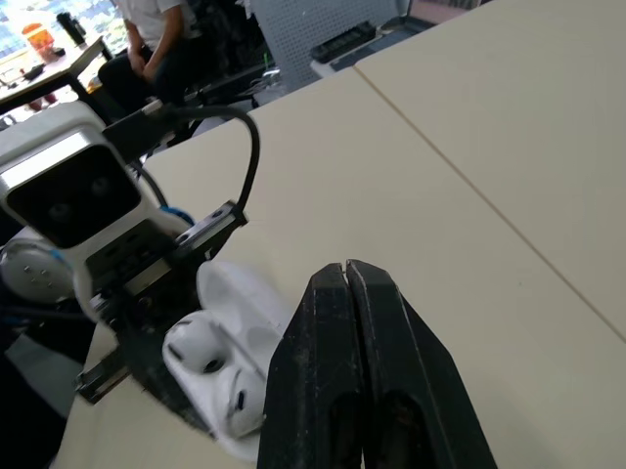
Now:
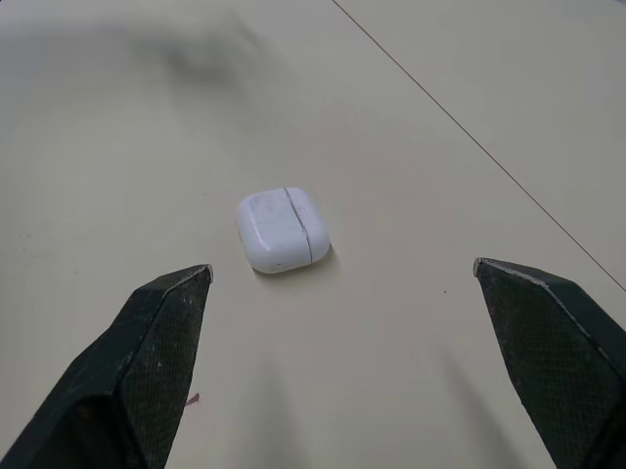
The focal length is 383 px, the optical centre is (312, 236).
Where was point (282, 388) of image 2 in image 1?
out of view
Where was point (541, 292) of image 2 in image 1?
on the gripper
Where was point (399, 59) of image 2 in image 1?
[473, 179]
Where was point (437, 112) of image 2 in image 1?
[526, 253]
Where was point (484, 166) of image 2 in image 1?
[597, 333]
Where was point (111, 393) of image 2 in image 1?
on the gripper
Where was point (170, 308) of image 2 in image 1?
on the gripper
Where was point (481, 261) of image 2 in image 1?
on the gripper
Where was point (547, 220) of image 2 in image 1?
out of view
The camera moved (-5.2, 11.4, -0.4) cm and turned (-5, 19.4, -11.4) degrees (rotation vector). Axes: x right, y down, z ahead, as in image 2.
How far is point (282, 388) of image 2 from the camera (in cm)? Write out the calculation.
Match in image 1: out of view, so can't triangulate
Estimated depth: about 16.2 cm
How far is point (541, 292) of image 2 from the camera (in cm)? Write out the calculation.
Match in image 1: it moves with the camera, so can't triangulate
Estimated depth: about 7.4 cm
